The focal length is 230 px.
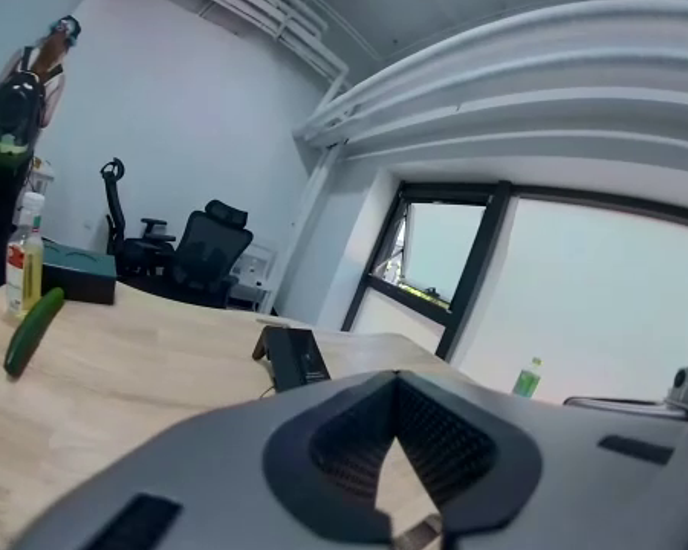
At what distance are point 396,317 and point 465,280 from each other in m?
0.591

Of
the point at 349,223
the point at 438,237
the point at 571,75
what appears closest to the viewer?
the point at 571,75

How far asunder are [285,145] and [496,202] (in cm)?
211.6

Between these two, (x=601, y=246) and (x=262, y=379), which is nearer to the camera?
(x=262, y=379)

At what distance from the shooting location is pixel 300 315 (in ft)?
6.683

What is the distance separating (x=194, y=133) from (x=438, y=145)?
2.120m

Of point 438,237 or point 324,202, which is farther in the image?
point 324,202

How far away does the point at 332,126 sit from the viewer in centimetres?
193.1

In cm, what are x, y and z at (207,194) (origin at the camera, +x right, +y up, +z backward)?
(-132.2, 73.3, -204.0)

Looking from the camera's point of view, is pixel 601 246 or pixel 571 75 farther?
pixel 601 246

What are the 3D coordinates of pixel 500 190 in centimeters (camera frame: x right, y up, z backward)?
(87.9, 48.8, -106.4)

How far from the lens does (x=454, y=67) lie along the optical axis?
0.807 metres

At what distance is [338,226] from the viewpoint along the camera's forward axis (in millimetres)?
1912

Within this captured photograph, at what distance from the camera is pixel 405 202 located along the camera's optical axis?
175.7 cm

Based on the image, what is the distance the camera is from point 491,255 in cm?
109.2

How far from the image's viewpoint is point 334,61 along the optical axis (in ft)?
5.733

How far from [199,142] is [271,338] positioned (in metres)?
2.273

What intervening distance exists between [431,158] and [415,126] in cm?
29.9

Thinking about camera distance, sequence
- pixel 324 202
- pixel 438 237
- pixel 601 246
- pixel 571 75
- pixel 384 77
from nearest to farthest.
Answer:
1. pixel 571 75
2. pixel 601 246
3. pixel 384 77
4. pixel 438 237
5. pixel 324 202

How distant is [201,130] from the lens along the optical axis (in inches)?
71.64

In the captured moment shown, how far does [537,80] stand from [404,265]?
160.1 centimetres

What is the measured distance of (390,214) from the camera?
181.0cm

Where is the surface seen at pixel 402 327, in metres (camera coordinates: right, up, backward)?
(0.391, -0.365, -1.513)
